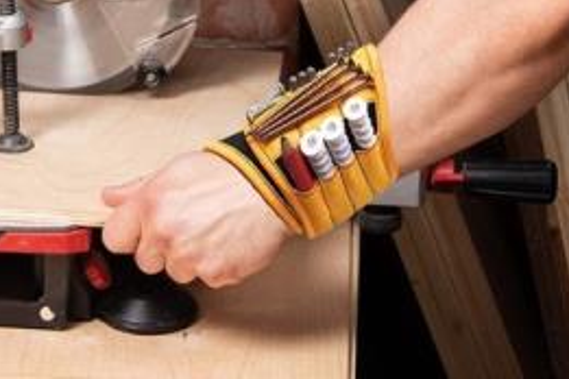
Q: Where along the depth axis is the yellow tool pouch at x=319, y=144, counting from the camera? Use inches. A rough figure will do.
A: 76 in
